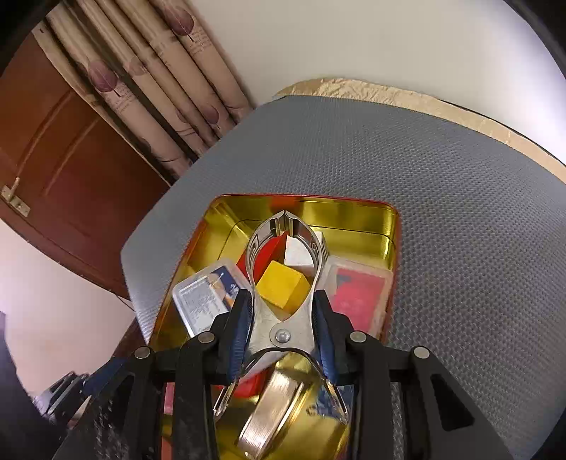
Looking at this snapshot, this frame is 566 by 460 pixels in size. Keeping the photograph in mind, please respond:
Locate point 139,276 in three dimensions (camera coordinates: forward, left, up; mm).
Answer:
(310, 242, -63)

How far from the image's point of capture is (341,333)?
0.077 meters

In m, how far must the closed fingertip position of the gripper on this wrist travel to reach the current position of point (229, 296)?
0.042

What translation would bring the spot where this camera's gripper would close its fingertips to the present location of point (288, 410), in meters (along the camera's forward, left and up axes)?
(0.008, -0.005, -0.102)

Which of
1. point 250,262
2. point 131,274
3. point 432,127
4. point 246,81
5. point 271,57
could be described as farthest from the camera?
point 246,81

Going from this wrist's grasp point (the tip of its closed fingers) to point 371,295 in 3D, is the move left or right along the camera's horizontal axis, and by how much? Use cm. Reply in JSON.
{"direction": "right", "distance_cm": 5.3}

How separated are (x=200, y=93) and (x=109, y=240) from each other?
2.248 ft

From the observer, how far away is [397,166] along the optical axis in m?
0.228

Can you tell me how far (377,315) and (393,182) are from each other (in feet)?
0.555

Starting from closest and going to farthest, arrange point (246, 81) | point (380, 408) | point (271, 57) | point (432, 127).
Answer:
point (380, 408), point (432, 127), point (271, 57), point (246, 81)

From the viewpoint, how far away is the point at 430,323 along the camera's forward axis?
0.450 ft

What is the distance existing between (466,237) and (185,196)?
42.4 cm

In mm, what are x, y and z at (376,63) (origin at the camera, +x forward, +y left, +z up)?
(315, -203, 375)

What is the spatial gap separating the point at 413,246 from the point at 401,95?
32.8 cm

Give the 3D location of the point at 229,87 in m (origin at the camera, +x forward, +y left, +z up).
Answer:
(0.603, 0.179, 0.527)

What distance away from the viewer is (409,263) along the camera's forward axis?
0.558ft

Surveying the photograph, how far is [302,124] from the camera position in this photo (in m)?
0.348

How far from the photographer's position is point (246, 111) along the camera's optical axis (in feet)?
2.279

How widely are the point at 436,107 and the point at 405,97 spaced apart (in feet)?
0.213

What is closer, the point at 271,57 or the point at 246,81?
the point at 271,57

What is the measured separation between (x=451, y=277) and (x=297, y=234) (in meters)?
0.144

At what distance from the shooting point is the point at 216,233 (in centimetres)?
20.3

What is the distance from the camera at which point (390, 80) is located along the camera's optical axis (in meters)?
0.330

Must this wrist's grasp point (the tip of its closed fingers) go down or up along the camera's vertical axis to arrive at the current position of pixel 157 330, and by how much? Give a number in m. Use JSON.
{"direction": "down", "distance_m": 0.039}

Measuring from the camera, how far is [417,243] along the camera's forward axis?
0.174 meters

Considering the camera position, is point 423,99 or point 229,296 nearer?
point 229,296

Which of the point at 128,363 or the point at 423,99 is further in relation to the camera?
the point at 423,99
